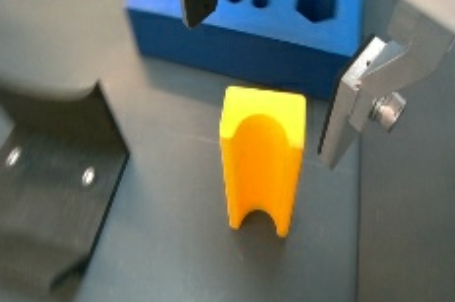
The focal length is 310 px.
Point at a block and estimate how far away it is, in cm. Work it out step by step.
Position in the image: (261, 132)
Endpoints: (222, 157), (300, 166)
Size in pixels = sqrt((300 - 222)**2 + (166 - 157)**2) = 79 px
Real size ~ 4.6 cm
Depth = focal length * real size / size in pixels = 310 * 4.6 / 79 = 18.1 cm
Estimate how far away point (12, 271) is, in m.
0.204
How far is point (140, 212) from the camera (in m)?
0.260
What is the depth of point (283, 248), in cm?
24.4
